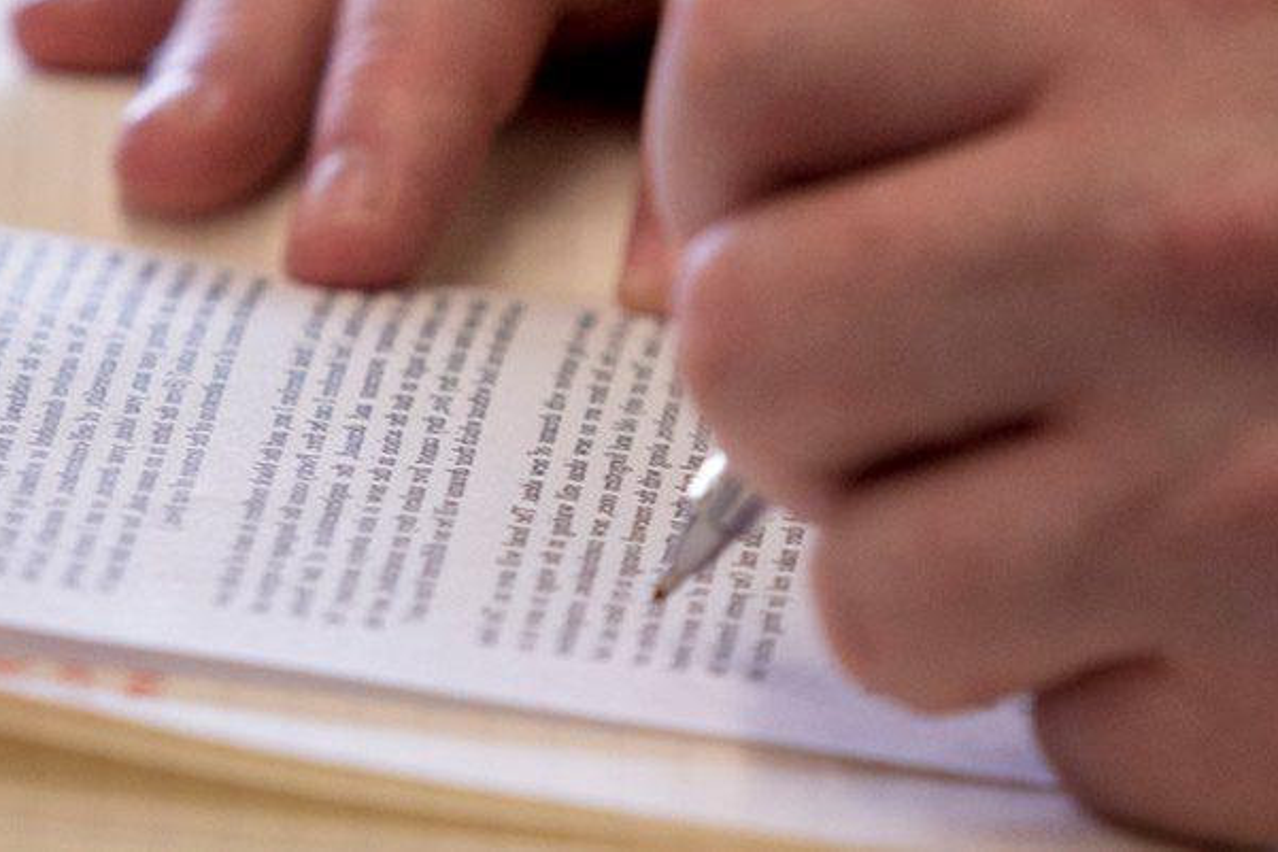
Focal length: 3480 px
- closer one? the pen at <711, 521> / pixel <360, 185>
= pen at <711, 521>
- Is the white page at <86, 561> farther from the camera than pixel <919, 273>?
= yes
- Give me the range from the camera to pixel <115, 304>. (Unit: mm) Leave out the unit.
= 442
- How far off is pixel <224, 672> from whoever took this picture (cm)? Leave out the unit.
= 37.7
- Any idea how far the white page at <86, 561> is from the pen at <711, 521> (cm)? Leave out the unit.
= 7.0
